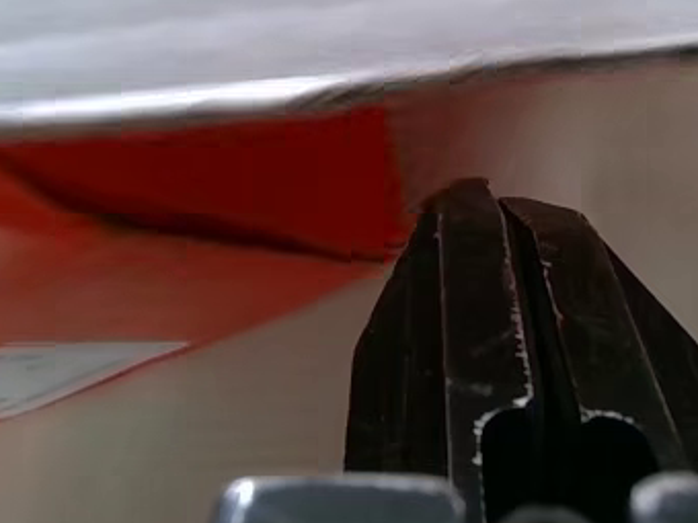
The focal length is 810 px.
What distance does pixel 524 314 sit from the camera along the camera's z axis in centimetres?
7.1

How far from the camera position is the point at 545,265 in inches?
2.87

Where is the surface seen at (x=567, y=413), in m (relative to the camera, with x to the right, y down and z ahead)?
(0.017, 0.012, 0.064)

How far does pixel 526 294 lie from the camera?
74 mm

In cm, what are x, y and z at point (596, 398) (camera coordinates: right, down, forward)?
(1.9, 1.1, 6.3)

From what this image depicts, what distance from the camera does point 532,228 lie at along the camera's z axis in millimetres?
68

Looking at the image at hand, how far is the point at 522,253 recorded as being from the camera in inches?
2.65

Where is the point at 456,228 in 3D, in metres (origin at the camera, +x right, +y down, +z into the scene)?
(0.010, -0.003, 0.071)

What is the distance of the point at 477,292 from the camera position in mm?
69

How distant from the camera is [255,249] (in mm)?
91

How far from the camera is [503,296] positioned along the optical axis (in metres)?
0.07

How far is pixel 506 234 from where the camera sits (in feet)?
0.22
